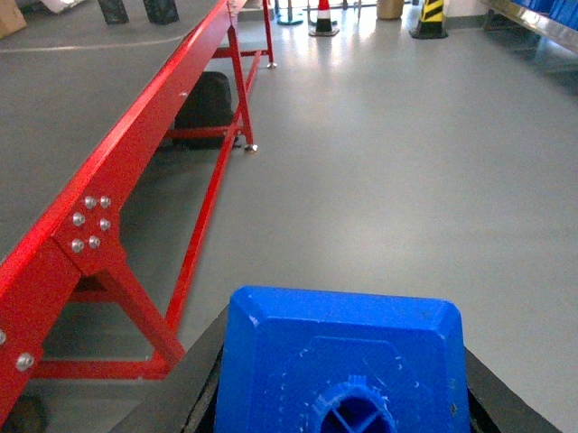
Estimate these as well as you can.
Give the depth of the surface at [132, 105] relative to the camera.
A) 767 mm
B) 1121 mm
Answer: A)
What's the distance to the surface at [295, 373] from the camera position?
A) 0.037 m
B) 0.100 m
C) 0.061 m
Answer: C)
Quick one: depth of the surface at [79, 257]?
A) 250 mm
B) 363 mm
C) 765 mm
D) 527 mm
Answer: D)
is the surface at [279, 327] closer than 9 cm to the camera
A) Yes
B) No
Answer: A)
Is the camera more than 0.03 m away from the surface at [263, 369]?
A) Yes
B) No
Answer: A)
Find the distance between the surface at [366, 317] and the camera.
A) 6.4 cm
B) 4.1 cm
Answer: A)
